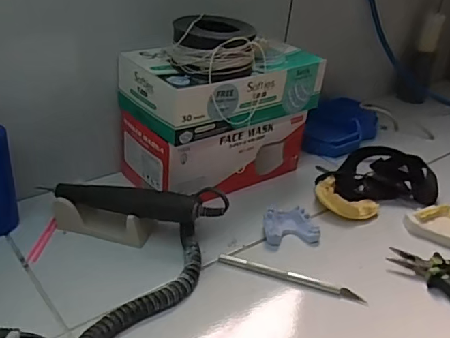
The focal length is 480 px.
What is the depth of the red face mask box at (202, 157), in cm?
56.4
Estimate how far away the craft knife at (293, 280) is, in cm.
44.1
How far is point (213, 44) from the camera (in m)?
0.451
